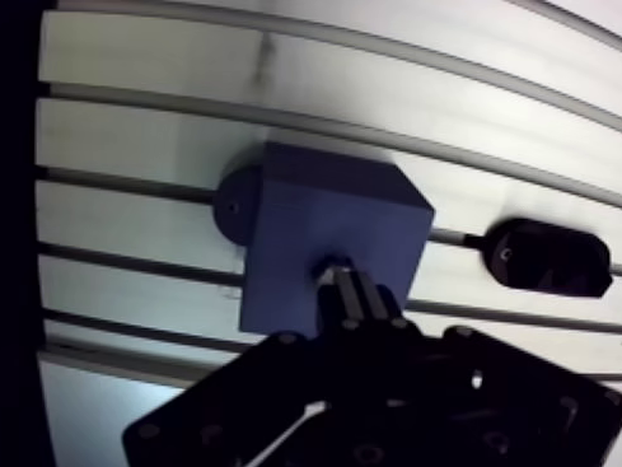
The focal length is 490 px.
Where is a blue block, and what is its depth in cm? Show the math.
Pixel: (344, 208)
Edges: (254, 236), (417, 264)
Size in the image = √((417 - 254)² + (264 - 236)²) = 165 px
True size ≈ 7.3 cm
Depth = focal length × true size / size in the image = 490 × 7.3 / 165 = 21.7 cm
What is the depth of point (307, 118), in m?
0.258
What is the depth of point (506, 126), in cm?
25.1
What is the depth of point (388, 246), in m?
0.207
